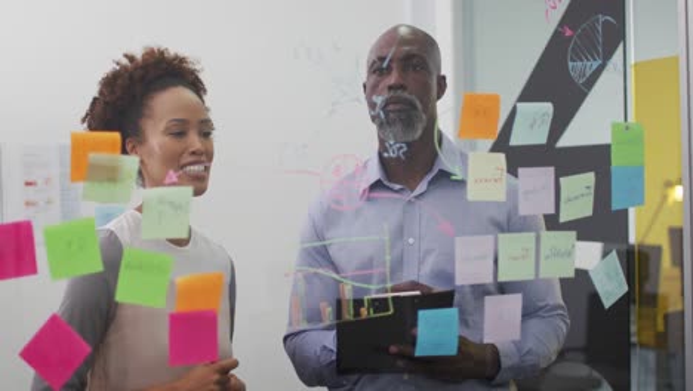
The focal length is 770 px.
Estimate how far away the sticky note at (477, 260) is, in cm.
179.1
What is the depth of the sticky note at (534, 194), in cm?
187.8
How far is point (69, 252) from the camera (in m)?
1.452
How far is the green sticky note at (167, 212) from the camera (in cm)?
152.1
